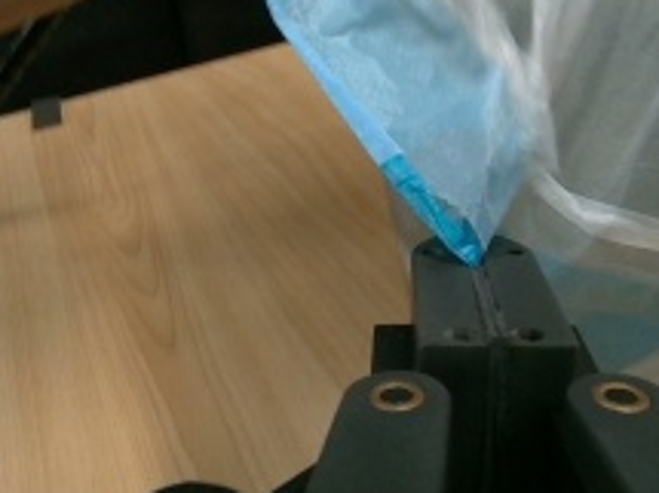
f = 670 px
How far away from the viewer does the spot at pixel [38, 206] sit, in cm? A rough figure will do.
43
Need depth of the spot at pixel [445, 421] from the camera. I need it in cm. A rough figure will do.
6
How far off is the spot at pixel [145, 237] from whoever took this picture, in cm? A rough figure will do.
39
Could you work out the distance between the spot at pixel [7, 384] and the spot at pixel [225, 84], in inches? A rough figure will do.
12
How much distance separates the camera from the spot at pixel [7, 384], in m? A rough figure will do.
0.32
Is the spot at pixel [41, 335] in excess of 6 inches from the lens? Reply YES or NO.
YES
